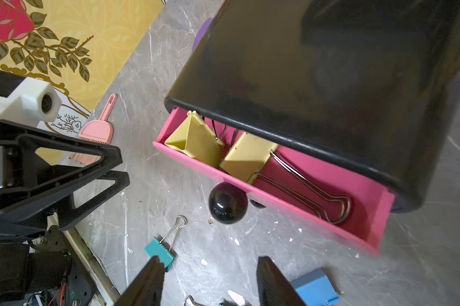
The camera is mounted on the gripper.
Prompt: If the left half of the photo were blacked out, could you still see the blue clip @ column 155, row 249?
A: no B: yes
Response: A

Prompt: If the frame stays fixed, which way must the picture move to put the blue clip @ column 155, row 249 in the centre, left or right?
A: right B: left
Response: A

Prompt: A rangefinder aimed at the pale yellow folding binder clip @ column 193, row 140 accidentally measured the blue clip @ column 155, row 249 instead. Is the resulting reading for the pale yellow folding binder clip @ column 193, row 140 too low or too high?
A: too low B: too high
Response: B

